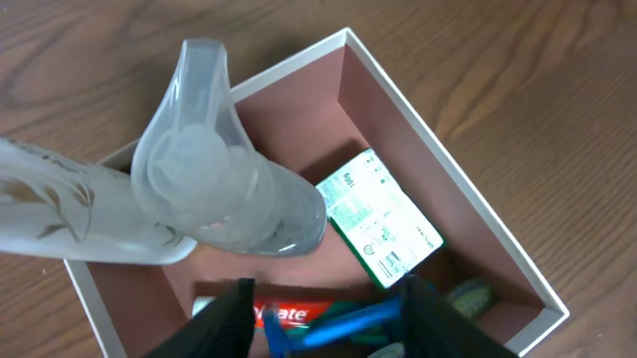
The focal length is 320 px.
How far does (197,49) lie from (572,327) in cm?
30.1

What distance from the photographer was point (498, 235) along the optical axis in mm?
162

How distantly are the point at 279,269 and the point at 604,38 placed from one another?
1.186ft

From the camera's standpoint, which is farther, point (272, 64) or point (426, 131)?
point (272, 64)

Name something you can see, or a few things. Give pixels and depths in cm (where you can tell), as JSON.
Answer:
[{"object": "red toothpaste tube", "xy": [289, 315], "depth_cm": 21.2}, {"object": "container", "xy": [453, 170], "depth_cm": 16.7}, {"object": "clear-capped bottle", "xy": [220, 189]}, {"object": "green-and-white soap packet", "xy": [383, 224], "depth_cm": 21.7}]

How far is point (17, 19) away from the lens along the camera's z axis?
0.958 ft

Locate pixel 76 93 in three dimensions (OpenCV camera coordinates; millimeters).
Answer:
(-211, -74, 275)

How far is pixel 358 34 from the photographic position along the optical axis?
0.971 ft

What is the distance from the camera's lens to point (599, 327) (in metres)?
0.236

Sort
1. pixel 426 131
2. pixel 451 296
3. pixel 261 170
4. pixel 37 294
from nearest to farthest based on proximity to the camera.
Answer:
pixel 261 170 < pixel 426 131 < pixel 451 296 < pixel 37 294

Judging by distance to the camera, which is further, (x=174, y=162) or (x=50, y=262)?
(x=50, y=262)

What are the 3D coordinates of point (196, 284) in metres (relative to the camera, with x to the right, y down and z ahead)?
(-0.091, 0.077, 0.235)

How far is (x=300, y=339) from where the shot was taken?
0.621ft

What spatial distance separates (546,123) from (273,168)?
262mm

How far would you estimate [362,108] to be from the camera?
22.5 cm

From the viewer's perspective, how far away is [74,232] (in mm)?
99

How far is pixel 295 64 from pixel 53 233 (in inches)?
5.57

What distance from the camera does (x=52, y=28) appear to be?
29.0cm
